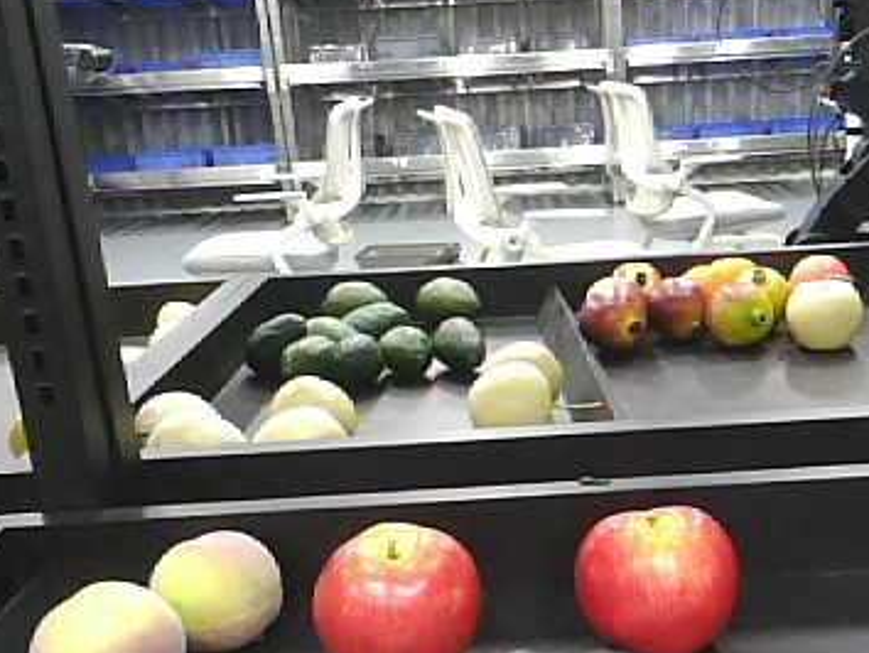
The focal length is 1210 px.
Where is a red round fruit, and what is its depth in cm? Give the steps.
Pixel: (396, 595)
Opposite edges: (312, 603), (479, 603)
Apparent size = 479 − 312 = 167 px
Real size ≈ 9.6 cm
Distance from the camera = focal length × real size ÷ apparent size = 1210 × 9.6 ÷ 167 = 69.6 cm
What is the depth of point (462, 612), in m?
0.704
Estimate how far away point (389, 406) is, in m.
1.245
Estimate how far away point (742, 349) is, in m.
1.384
